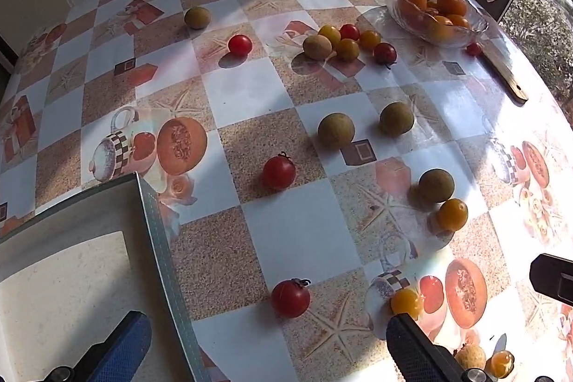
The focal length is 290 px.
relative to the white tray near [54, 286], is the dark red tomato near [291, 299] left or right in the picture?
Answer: right
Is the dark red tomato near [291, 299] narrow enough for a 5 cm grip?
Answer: Yes
